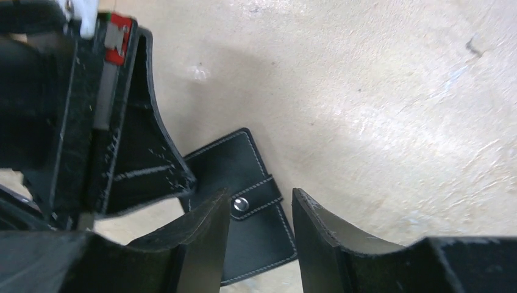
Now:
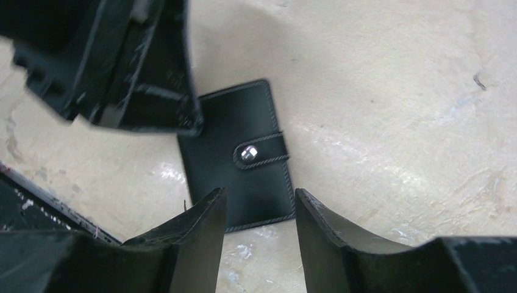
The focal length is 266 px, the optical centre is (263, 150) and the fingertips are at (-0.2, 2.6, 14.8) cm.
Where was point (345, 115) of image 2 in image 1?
[335, 109]
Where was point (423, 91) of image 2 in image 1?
[412, 70]
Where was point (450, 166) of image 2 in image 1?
[454, 144]
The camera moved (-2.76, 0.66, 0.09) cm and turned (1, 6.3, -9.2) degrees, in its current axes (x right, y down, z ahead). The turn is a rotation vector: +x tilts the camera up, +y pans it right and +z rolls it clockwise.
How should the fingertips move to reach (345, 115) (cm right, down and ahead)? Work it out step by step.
Same point in image 1: (335, 109)
Lens distortion: small
Corrected for the turn = (335, 109) rotated by (-1, -6.3, 9.2) degrees = (309, 124)
Disparity in x = 309 − 345 = -36 px
Pixels from centre = 309 − 263 = 46 px
Depth = (focal length × move right − pixels from centre × move ahead) ÷ disparity = (266 × (-2.76) − 46 × 0.09) ÷ (-36) = (-734.16 − 4.14) ÷ (-36) = -738.3 ÷ (-36) = 20.5 cm
Right of the camera = (x − centre x) × depth ÷ focal length = (345 − 263) × 20.5 ÷ 266 = 6.3 cm
Down from the camera = (y − centre y) × depth ÷ focal length = (115 − 150) × 20.5 ÷ 266 = -2.7 cm
From the fingertips = (right, down, depth) − fingertips = (6.3, -2.7, 20.5) − (-0.2, 2.6, 14.8) = (6.5, -5.3, 5.7) cm
If I closed now, would that point be between the fingertips? no
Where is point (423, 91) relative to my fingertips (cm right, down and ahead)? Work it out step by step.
Same point in image 1: (412, 70)
Lens distortion: small
Corrected for the turn = (412, 70) rotated by (-1, -6.3, 9.2) degrees = (385, 100)
Disparity in x = 385 − 423 = -38 px
Pixels from centre = 385 − 263 = 122 px
Depth = (focal length × move right − pixels from centre × move ahead) ÷ disparity = (266 × (-2.76) − 122 × 0.09) ÷ (-38) = (-734.16 − 10.98) ÷ (-38) = -745.14 ÷ (-38) = 19.6 cm
Right of the camera = (x − centre x) × depth ÷ focal length = (423 − 263) × 19.6 ÷ 266 = 11.8 cm
Down from the camera = (y − centre y) × depth ÷ focal length = (91 − 150) × 19.6 ÷ 266 = -4.3 cm
From the fingertips = (right, down, depth) − fingertips = (11.8, -4.3, 19.6) − (-0.2, 2.6, 14.8) = (12.0, -6.9, 4.8) cm
If I closed now, would that point be between the fingertips? no
